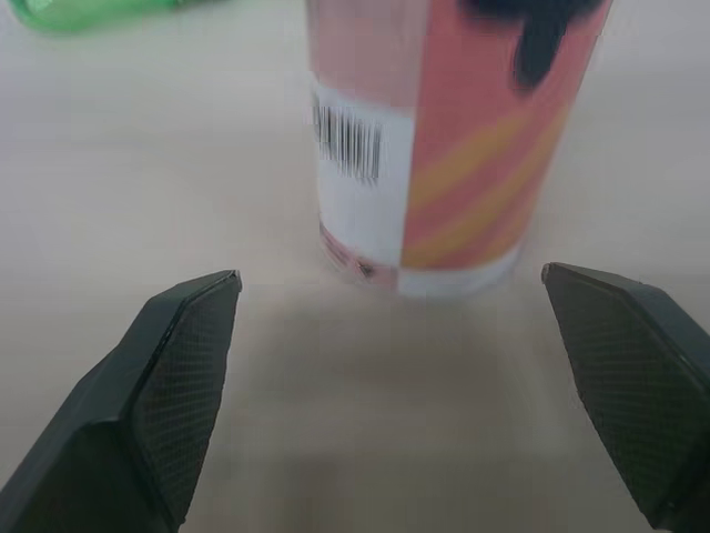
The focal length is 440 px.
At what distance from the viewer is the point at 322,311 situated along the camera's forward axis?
0.12 meters

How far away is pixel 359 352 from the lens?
110mm

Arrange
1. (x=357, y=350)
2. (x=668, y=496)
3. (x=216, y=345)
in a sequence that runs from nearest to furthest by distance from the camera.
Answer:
(x=668, y=496) → (x=216, y=345) → (x=357, y=350)

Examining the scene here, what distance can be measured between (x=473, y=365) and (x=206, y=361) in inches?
2.46

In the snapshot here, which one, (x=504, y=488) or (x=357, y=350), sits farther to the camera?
(x=357, y=350)

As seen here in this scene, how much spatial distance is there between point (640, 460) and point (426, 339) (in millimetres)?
54

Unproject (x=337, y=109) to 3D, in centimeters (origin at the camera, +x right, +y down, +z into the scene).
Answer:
(-0.4, -3.4, 9.5)

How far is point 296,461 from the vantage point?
85 mm

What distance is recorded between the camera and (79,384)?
0.200 ft

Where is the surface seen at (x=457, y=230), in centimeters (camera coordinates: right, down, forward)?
(2.4, -0.9, 10.5)

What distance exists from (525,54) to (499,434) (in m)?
0.07

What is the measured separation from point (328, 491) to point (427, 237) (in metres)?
0.06

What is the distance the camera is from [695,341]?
0.06 metres

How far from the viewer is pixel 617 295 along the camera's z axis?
0.07 m

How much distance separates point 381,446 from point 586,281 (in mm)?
53

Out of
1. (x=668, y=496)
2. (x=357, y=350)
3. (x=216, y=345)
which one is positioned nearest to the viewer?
(x=668, y=496)

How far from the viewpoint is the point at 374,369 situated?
0.11 metres

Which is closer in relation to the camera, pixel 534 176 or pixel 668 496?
pixel 668 496

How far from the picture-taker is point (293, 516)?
3.03 inches

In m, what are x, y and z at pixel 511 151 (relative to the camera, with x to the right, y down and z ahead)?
(0.034, -0.025, 0.095)

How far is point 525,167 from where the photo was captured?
0.10m

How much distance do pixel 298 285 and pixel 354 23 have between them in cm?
7.1

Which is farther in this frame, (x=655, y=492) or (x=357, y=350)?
(x=357, y=350)
